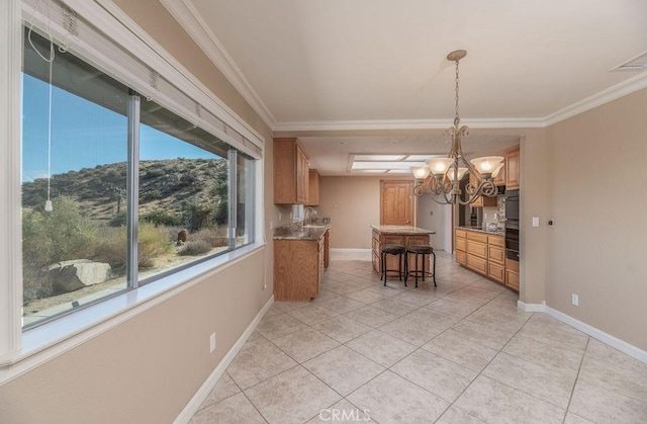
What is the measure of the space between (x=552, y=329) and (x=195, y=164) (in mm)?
3932

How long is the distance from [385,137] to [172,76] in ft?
8.73

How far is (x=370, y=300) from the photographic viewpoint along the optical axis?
3.64 metres

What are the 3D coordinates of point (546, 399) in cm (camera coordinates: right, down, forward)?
(152, 127, 174)

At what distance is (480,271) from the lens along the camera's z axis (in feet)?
16.0

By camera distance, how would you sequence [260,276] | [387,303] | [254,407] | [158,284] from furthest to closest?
[387,303] → [260,276] → [254,407] → [158,284]

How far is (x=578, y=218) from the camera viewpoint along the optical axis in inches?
109

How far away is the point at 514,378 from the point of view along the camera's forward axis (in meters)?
1.94

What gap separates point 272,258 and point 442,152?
10.8ft

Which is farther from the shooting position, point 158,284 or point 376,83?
point 376,83

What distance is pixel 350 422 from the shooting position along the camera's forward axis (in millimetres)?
1546

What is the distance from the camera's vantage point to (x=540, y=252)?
3238mm

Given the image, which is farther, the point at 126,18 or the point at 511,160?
the point at 511,160

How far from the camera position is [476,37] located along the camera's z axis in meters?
1.73

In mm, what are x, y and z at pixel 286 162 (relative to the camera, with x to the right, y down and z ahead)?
(-517, -694, 3592)

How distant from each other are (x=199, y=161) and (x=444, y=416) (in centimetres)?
247

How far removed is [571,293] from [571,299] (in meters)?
0.06

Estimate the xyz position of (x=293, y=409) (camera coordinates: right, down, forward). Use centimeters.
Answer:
(-19, 127, 165)

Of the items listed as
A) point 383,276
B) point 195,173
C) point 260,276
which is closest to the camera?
point 195,173

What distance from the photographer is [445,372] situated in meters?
2.01

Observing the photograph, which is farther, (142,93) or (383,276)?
(383,276)

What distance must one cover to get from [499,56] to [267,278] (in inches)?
124

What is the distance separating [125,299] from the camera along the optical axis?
1172 millimetres
